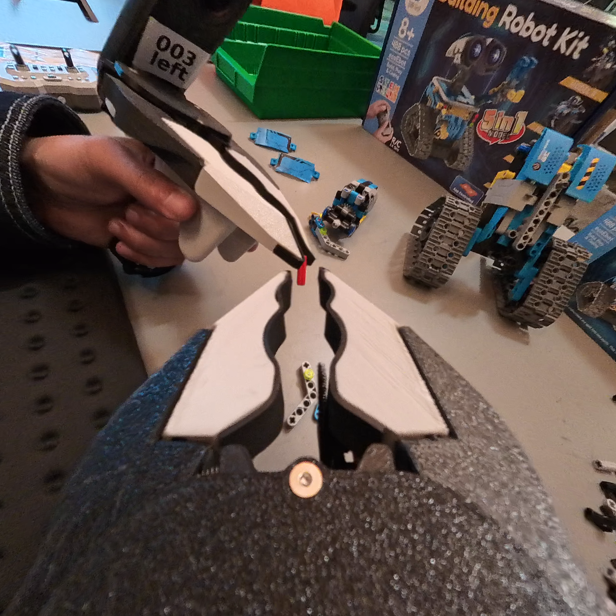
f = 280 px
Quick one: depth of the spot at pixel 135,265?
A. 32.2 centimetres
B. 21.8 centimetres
B. 21.8 centimetres
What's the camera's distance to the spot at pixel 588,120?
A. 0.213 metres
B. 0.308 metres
B. 0.308 metres
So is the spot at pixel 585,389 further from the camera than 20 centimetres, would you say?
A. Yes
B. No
A. Yes
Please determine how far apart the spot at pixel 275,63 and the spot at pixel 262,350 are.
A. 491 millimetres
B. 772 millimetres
A. 491 millimetres
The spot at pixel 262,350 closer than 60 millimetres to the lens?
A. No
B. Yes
A. No
